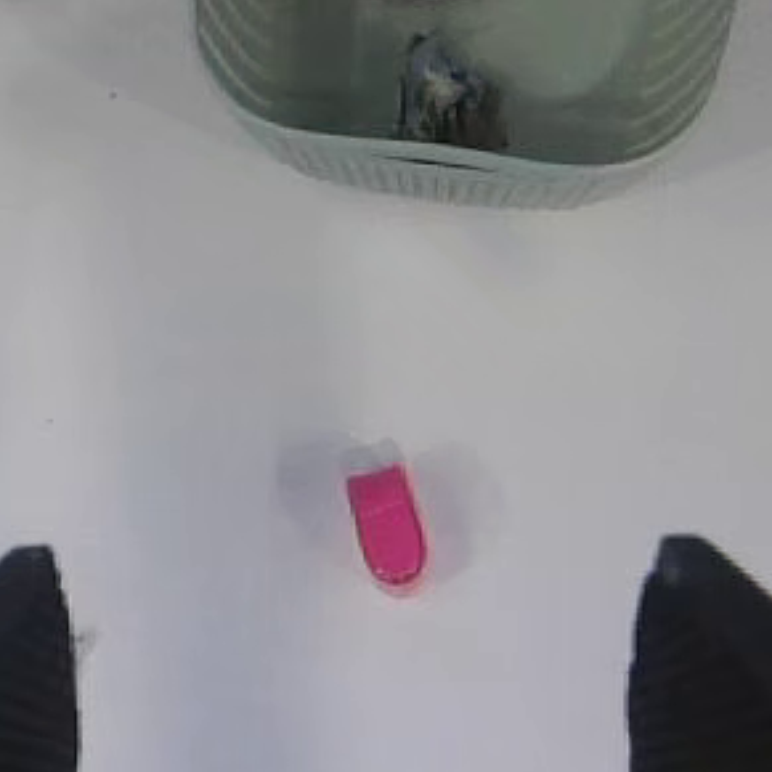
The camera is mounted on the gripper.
| longest side of the pink sharpener at (383, 500) | 0.039 m |
| lens-to-pink sharpener at (383, 500) distance | 0.395 m |
| the pink sharpener at (383, 500) width estimate | 0.019 m |
